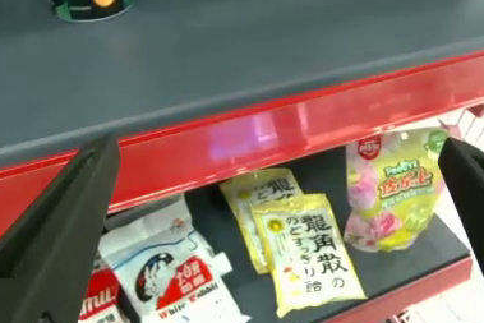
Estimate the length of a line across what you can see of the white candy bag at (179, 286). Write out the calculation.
True span ≈ 14.2 cm
Opposite edges: (134, 307), (228, 264)
Span in pixels = √((228 − 134)² + (307 − 264)²) = 103 px
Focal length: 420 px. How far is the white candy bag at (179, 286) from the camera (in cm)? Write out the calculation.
Distance from the camera = focal length × true span ÷ span in pixels = 420 × 14.2 ÷ 103 = 57.9 cm
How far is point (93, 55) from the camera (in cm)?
29.3
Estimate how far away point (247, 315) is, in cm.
58.8
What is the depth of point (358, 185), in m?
0.585
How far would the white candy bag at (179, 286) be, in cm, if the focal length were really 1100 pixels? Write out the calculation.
Distance from the camera = focal length × true span ÷ span in pixels = 1100 × 14.2 ÷ 103 = 151.7 cm
